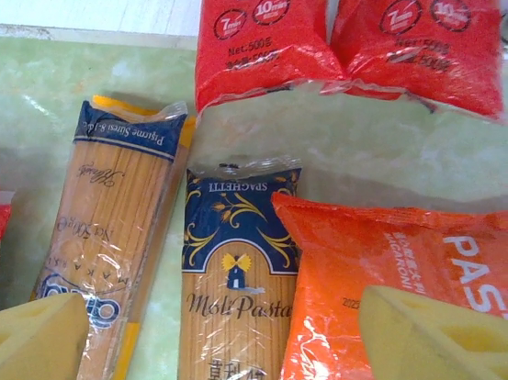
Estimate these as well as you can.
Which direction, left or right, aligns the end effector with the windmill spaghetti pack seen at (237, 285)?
Right
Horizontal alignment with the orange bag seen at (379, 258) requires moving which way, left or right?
Right
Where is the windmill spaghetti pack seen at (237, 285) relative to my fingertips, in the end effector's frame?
Right 11 mm, down 89 mm, forward 102 mm
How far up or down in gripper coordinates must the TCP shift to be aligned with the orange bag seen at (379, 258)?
Down 51 mm
